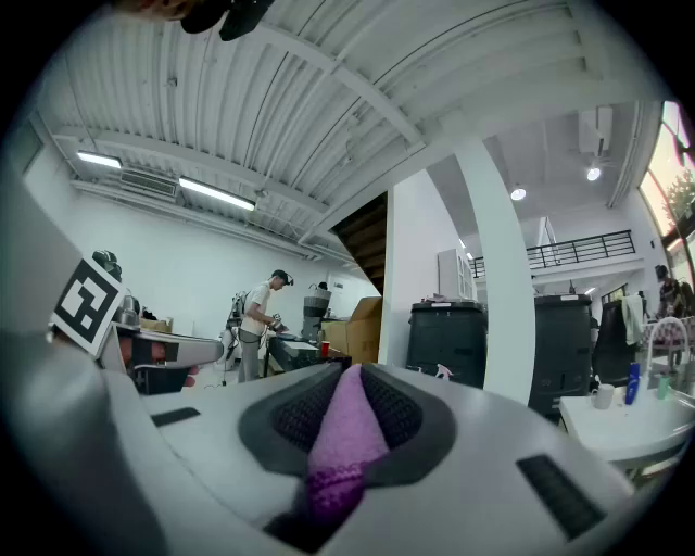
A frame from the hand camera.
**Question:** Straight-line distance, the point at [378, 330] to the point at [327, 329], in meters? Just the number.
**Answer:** 0.523

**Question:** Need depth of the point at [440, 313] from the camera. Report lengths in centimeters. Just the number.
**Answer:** 105.6

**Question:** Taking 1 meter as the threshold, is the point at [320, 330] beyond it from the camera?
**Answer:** Yes.

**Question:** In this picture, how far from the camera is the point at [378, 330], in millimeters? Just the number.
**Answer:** 1551

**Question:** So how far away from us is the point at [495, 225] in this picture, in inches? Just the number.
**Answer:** 25.8

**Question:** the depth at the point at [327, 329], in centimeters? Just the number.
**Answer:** 165.3

